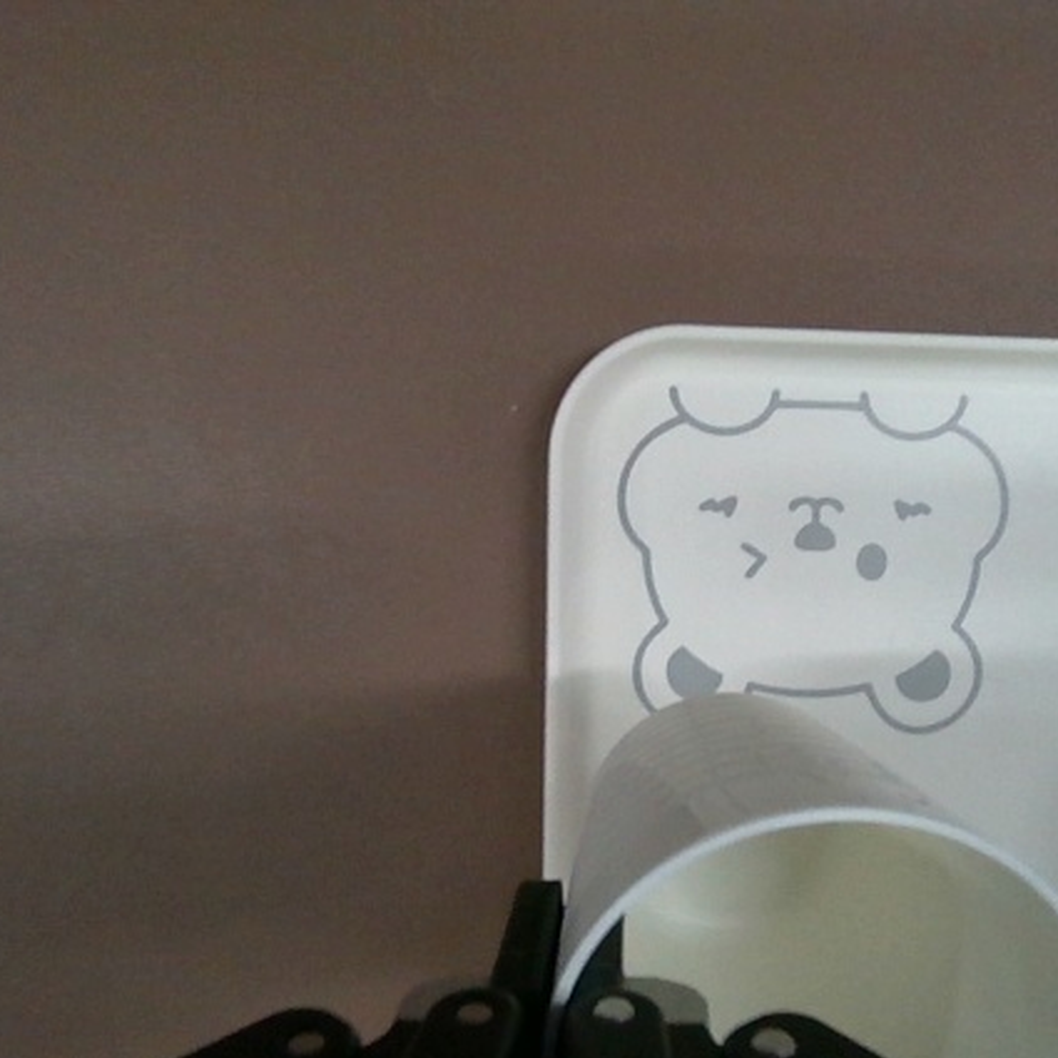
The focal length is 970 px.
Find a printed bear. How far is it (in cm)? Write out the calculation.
Location: (815, 536)
Opposite edges: (643, 555), (979, 565)
Apparent size = √((979 − 643)² + (565 − 555)²) = 336 px
Physical size ≈ 9.0 cm
Depth = focal length × physical size / apparent size = 970 × 9.0 / 336 = 26.0 cm
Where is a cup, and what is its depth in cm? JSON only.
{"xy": [777, 877], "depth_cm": 21.9}
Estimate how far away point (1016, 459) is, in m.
0.257
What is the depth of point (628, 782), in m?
0.183
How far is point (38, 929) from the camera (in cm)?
25.8
